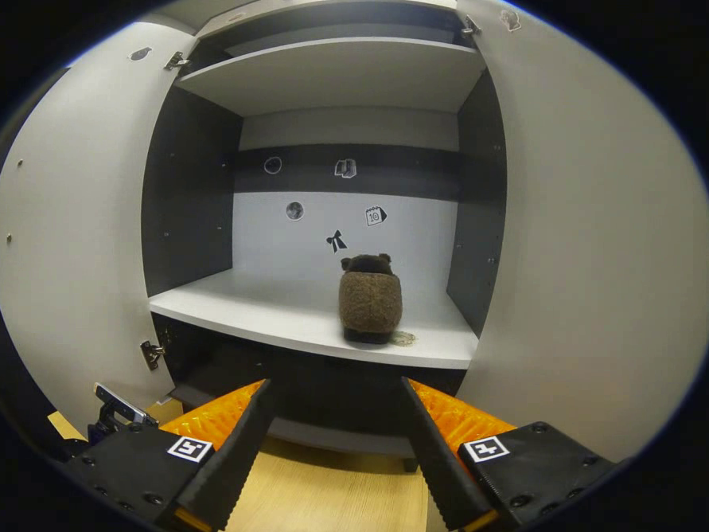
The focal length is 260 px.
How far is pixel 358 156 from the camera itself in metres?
0.474

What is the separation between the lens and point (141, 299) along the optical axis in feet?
0.929

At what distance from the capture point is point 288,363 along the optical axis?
48.0cm

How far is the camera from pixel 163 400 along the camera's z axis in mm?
385

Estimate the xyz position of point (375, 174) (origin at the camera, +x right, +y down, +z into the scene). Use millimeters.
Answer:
(43, -206, 479)

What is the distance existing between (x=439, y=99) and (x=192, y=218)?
0.541 metres

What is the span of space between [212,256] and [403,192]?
421 millimetres

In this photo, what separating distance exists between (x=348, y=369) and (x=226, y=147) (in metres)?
0.604

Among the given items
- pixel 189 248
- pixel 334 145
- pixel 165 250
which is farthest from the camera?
pixel 334 145

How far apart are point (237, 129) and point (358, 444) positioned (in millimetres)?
744

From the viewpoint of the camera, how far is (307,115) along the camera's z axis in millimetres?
467

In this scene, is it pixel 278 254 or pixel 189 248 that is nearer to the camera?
pixel 189 248

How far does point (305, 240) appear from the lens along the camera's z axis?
0.529 m

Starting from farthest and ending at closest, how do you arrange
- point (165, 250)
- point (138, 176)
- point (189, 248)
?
point (189, 248) → point (165, 250) → point (138, 176)

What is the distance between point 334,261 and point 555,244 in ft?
1.422

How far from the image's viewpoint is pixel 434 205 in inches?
18.72

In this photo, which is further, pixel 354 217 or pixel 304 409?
pixel 354 217

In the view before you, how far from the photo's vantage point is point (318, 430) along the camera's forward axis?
306mm

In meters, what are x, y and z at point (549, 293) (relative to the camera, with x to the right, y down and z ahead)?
(0.136, 0.019, 0.138)

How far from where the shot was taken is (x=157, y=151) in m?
0.271

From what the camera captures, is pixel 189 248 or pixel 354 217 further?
pixel 354 217

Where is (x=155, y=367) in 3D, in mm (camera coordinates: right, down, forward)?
(-328, 187, 294)

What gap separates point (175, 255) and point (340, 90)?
18.29 inches
